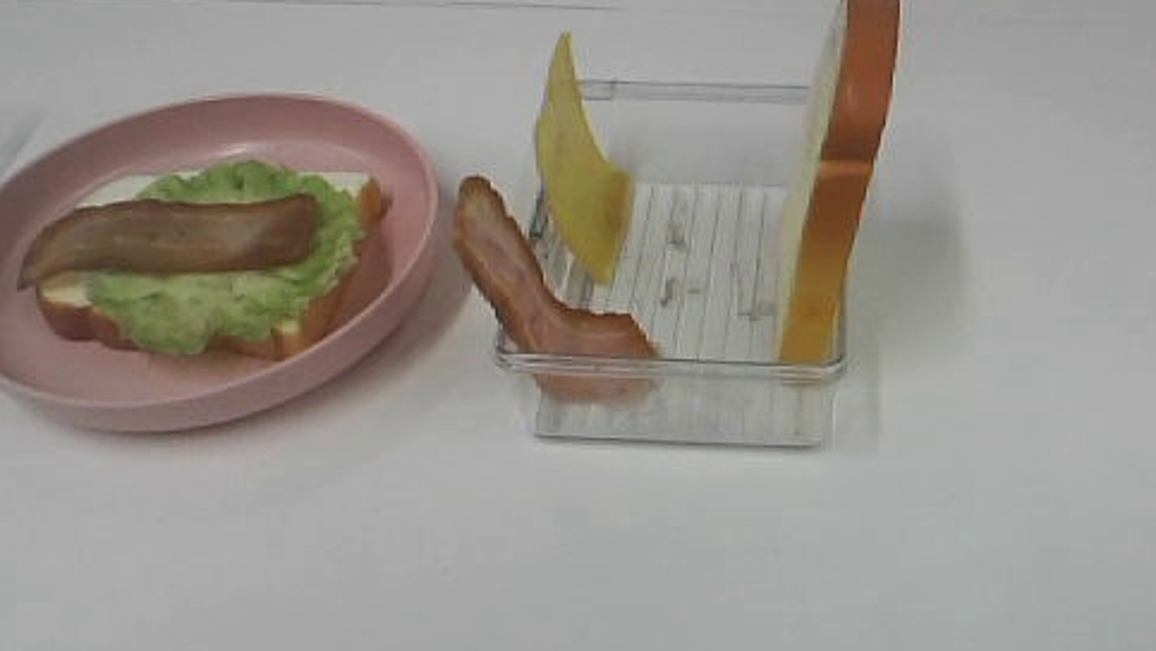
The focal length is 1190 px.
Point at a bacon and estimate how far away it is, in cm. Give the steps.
Pixel: (156, 238)
Edge pixels: (29, 246), (318, 225)
Size in the image = sqrt((318 - 29)^2 + (246 - 225)^2) = 290 px
True size ≈ 12.2 cm
Depth = focal length * true size / size in the image = 1190 * 12.2 / 290 = 50.1 cm
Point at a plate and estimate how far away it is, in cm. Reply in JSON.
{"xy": [87, 384], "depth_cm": 49.6}
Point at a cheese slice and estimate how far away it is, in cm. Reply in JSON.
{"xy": [587, 192], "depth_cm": 53.6}
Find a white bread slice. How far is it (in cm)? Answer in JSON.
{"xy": [65, 305], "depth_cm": 50.3}
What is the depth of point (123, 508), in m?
0.459
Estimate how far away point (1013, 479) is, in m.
0.463
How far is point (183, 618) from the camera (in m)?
0.426
